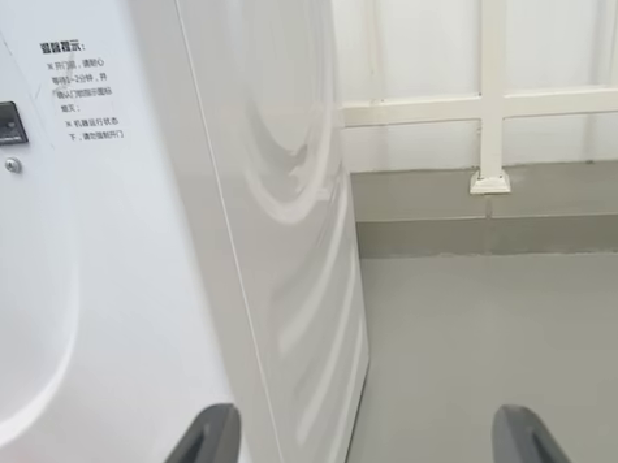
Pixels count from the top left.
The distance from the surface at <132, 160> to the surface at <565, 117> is 0.96 m.
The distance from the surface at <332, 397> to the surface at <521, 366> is 0.30 m.
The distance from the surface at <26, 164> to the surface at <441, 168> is 0.88 m.
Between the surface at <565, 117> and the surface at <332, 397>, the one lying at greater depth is the surface at <565, 117>.
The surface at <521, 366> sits 0.78 m from the camera.
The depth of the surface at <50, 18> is 0.30 m.
